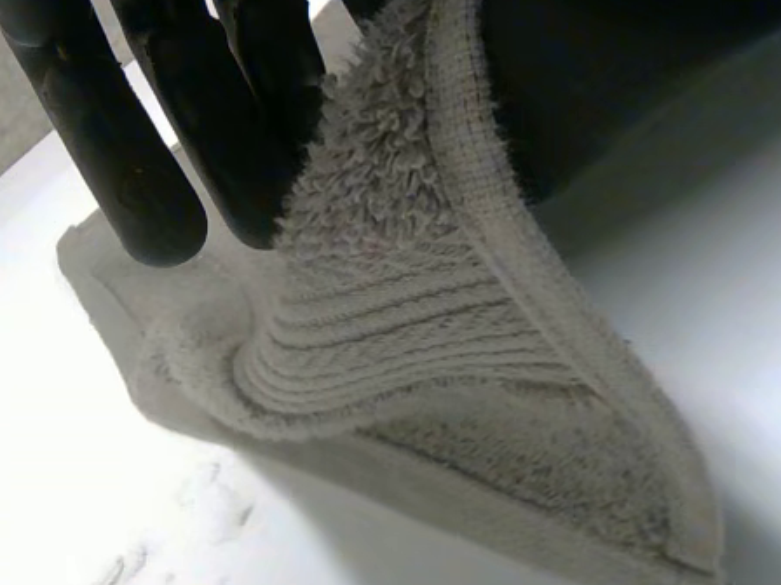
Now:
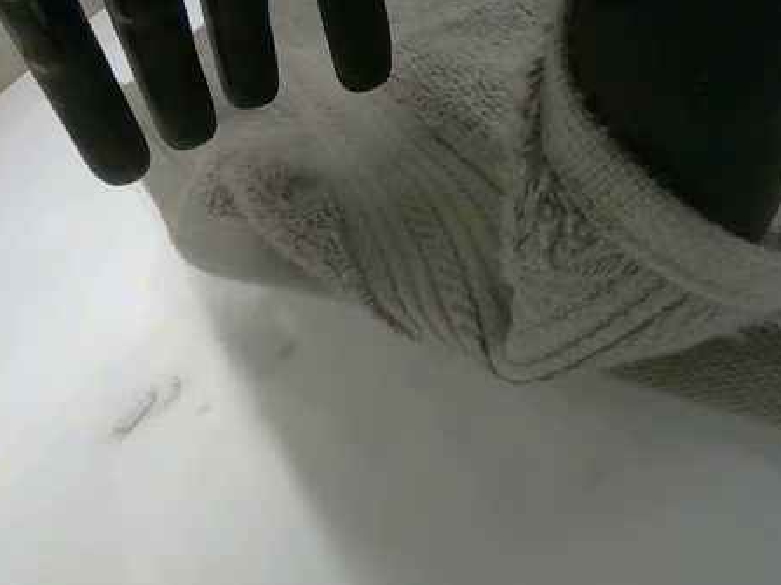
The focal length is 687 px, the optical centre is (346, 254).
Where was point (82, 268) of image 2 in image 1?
[43, 424]
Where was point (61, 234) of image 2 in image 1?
[20, 385]
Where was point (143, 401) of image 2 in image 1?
[112, 570]
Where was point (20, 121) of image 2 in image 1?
out of view
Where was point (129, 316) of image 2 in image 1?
[93, 477]
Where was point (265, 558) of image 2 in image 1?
out of view
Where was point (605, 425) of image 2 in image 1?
out of view
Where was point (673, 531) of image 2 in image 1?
out of view
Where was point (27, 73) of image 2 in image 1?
out of view
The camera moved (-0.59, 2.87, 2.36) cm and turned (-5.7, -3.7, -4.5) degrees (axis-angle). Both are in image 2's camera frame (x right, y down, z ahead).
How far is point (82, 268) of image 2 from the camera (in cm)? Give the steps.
In image 1: (43, 424)
Lens distortion: small
Without the rotation = (43, 424) rotated by (5.7, 3.7, 4.5) degrees = (90, 328)
Parallax in y = 328 - 268 = 60 px
Pixels from centre = 328 - 254 = 74 px
Depth = (focal length * move down - pixels from centre * move ahead) / parallax = (687 * 2.87 - 74 * 2.36) / 60 = (1971.69 - 174.64) / 60 = 1797.05 / 60 = 30.0 cm
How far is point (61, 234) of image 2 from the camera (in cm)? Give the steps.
In image 1: (20, 385)
Lens distortion: small
Without the rotation = (20, 385) rotated by (5.7, 3.7, 4.5) degrees = (70, 290)
Parallax in y = 290 - 234 = 56 px
Pixels from centre = 290 - 254 = 36 px
Depth = (focal length * move down - pixels from centre * move ahead) / parallax = (687 * 2.87 - 36 * 2.36) / 56 = (1971.69 - 84.96) / 56 = 1886.73 / 56 = 33.7 cm
